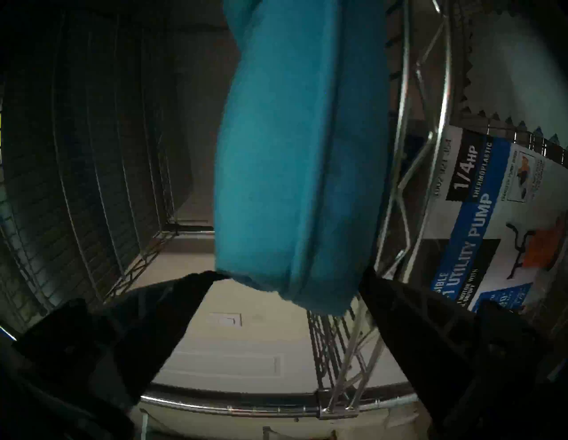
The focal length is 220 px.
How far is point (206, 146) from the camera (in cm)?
64.4
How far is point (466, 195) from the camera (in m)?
0.15
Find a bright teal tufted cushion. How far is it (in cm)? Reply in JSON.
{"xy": [302, 155], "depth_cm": 7.0}
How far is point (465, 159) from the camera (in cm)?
13.9
